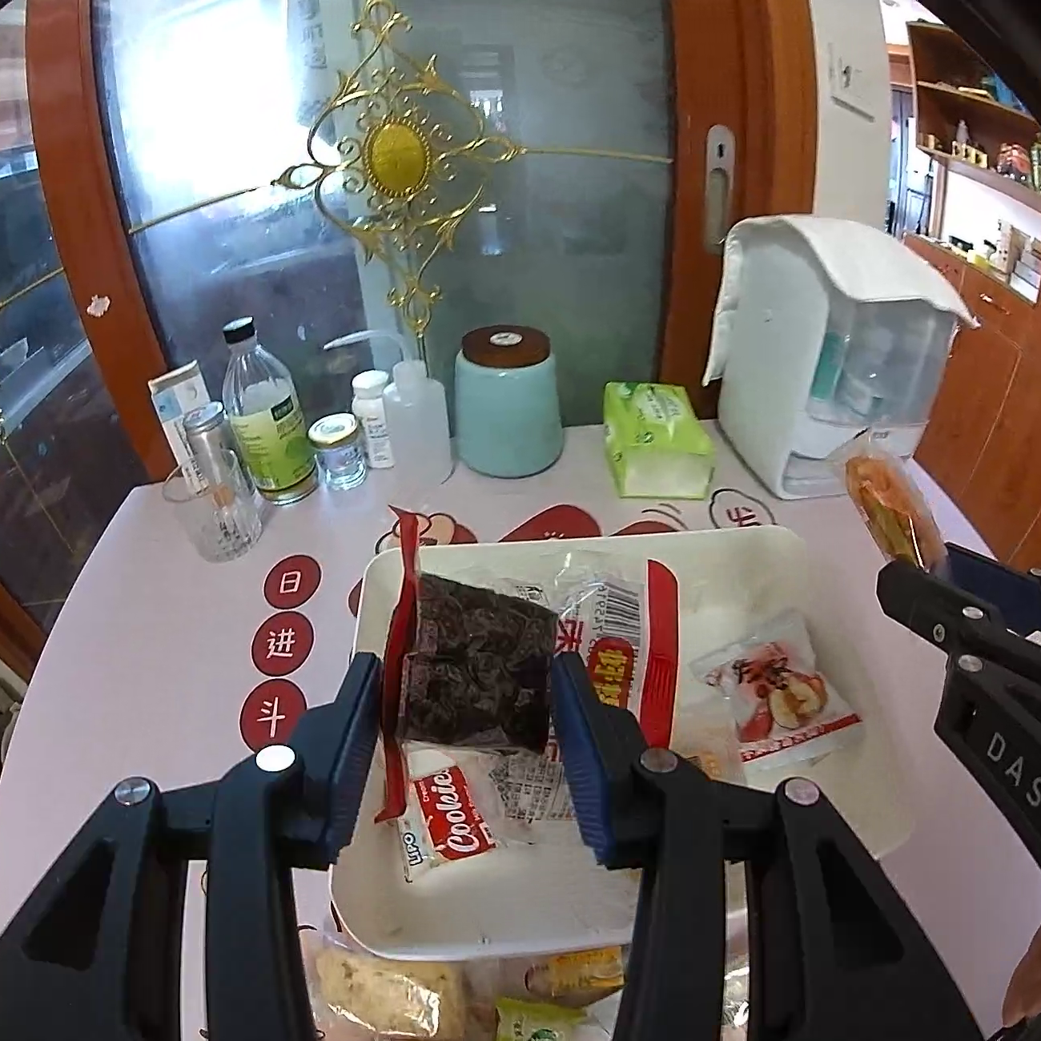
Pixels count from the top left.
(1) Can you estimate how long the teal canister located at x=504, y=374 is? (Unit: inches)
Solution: 6.1
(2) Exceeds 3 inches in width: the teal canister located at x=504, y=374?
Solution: Yes
